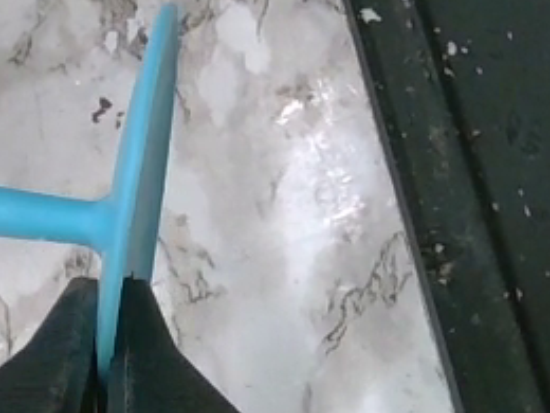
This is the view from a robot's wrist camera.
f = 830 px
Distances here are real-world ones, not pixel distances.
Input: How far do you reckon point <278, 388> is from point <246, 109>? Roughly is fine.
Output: about 9 cm
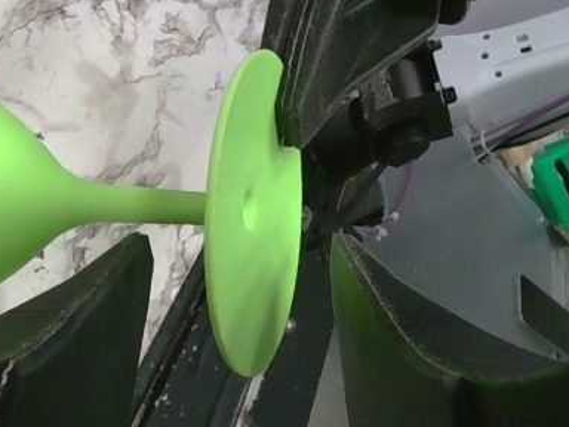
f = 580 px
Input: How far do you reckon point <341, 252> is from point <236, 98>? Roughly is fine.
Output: about 4 cm
